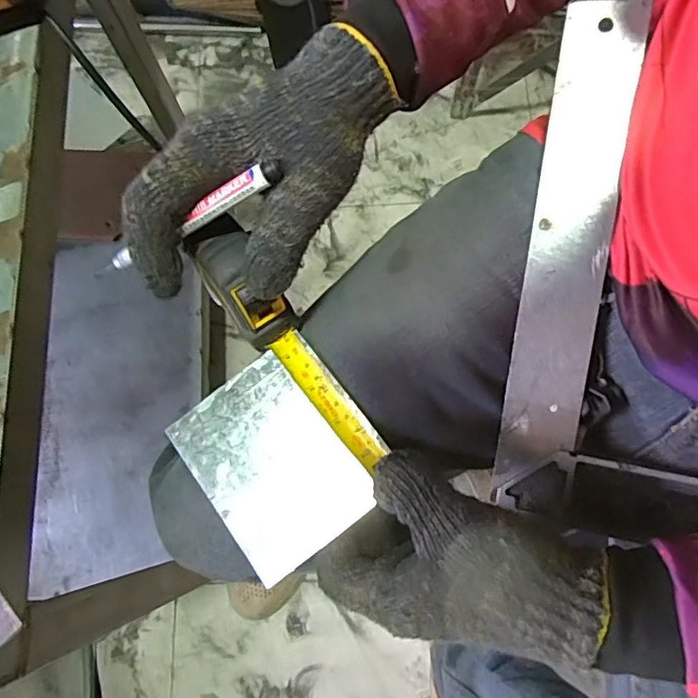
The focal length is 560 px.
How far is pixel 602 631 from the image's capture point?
242mm

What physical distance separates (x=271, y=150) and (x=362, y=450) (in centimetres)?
16.7

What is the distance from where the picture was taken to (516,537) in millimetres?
259

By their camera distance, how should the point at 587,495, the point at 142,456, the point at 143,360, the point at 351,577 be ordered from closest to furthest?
the point at 351,577, the point at 587,495, the point at 142,456, the point at 143,360

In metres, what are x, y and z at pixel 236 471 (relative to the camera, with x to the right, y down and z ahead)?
(-0.065, 0.071, 0.322)

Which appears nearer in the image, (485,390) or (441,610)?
(441,610)

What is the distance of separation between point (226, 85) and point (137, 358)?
0.572 m

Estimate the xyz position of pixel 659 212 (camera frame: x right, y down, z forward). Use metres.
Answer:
(0.155, -0.068, 0.276)

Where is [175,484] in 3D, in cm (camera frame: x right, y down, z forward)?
(-10.6, 8.4, 34.2)

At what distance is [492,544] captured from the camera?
10.10 inches

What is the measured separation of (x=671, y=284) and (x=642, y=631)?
16.5 cm

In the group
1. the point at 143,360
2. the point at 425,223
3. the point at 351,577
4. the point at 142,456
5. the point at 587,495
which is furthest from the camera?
the point at 143,360

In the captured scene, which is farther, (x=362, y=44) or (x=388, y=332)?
(x=388, y=332)

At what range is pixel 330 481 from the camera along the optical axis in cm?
32.2

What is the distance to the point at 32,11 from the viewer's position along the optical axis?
15.73 inches

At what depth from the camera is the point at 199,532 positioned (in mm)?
331

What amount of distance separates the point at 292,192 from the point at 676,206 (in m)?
0.185

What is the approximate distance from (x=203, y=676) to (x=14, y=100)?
0.729m

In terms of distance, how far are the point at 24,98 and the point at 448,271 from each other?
318mm

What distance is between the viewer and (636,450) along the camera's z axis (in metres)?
0.332

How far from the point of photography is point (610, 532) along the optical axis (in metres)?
0.324

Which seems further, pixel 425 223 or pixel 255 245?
pixel 425 223

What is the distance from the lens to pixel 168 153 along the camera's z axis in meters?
0.263
